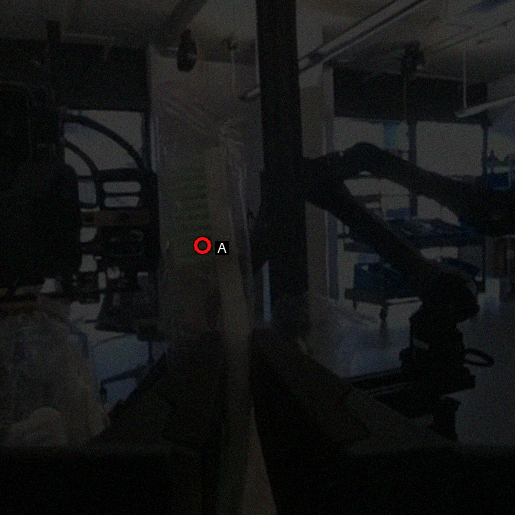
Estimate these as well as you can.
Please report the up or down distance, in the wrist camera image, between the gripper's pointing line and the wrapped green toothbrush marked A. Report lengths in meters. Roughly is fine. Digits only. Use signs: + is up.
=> 0.02
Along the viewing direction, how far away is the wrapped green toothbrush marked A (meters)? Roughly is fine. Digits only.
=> 0.12
